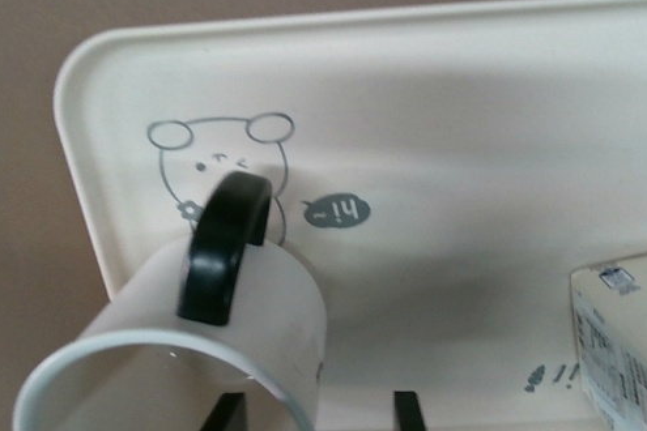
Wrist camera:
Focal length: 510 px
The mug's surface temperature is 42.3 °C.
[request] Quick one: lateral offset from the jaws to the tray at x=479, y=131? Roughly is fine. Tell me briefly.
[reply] The side-to-side move that centers the gripper on the tray at x=479, y=131 is 62 mm right.
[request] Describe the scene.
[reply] A white mug with a black handle lies on its side on a pale tray printed with a cartoon bear and a speech bubble. A pale box with a barcode sits at the right edge, and the brown surface beneath the tray shows at the left. Two dark gripper tips poke in at the bottom.
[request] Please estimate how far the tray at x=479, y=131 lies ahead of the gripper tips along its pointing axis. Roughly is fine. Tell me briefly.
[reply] Looking down the gripper's axis, the fingertips are behind the tray at x=479, y=131 by 50 mm.
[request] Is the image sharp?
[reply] No, it is somewhat soft and grainy.
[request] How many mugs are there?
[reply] One mug.
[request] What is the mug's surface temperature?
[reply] The mug's surface temperature is 42.3 °C.
